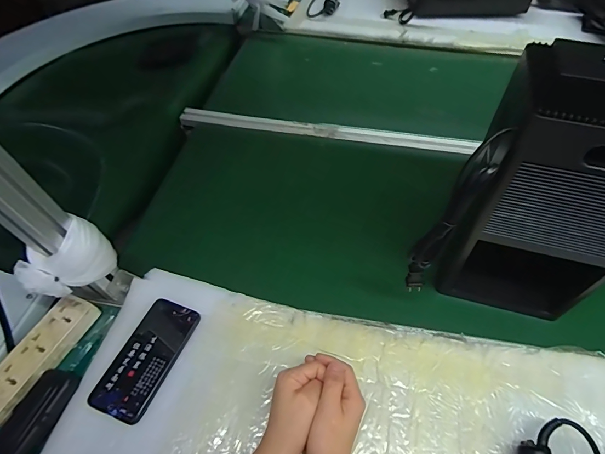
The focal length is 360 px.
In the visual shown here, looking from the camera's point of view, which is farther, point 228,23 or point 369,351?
point 228,23

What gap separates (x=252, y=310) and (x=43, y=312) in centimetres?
31.4

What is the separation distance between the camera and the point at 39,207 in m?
0.444

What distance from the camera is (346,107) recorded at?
40.12 inches

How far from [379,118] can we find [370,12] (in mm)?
404

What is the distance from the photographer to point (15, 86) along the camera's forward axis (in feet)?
3.304

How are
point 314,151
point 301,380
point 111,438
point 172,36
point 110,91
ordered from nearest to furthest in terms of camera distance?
point 301,380 < point 111,438 < point 314,151 < point 110,91 < point 172,36

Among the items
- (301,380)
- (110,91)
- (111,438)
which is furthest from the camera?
(110,91)

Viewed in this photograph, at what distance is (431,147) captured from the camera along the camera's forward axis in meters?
0.767

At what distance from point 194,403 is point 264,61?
0.894 meters

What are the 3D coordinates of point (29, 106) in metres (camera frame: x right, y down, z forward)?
(-0.665, -0.297, 0.952)

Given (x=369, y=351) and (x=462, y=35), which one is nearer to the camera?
(x=369, y=351)

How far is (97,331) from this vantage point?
580mm

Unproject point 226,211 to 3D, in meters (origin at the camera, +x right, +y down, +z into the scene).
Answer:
(-0.153, -0.031, 0.763)

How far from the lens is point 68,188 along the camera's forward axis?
777mm

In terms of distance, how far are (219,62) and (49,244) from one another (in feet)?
2.471

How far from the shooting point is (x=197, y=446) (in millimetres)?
464

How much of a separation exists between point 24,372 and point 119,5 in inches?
45.42

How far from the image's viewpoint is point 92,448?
1.523 ft

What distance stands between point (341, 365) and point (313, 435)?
84 mm

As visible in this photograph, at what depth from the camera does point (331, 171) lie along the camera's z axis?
0.801m

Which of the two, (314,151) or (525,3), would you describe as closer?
(314,151)

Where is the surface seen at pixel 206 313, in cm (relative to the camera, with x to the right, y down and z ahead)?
(-14.2, 13.0, 55.8)
